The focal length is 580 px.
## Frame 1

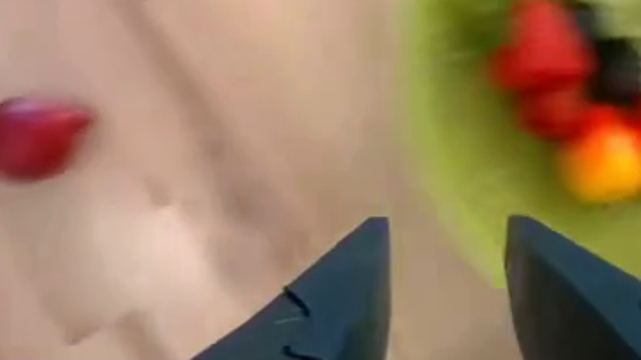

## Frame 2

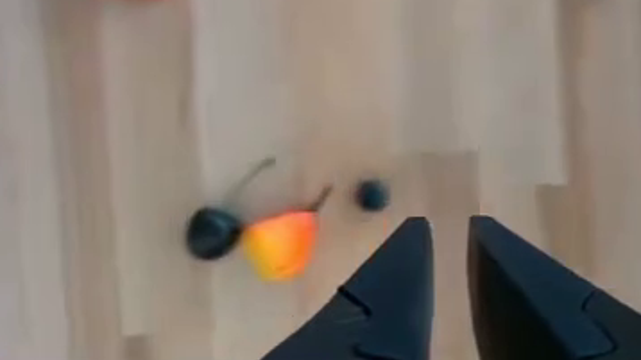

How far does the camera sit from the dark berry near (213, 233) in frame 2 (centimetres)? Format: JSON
{"answer_cm": 27.5}
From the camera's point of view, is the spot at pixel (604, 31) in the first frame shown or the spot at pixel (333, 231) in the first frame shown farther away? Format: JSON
{"answer": "spot at pixel (333, 231) in the first frame shown"}
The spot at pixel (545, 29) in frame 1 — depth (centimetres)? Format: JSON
{"answer_cm": 17.6}
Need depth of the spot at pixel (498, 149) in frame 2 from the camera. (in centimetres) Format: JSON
{"answer_cm": 27.9}
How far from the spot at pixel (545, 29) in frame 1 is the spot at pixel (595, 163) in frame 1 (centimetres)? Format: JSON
{"answer_cm": 4.8}
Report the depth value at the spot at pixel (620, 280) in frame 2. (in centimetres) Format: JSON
{"answer_cm": 27.7}
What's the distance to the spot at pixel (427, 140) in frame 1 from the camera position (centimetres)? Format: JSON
{"answer_cm": 15.6}
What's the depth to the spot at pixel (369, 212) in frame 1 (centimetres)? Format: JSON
{"answer_cm": 36.6}
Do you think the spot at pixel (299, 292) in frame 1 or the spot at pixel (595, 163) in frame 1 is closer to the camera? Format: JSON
{"answer": "spot at pixel (299, 292) in frame 1"}
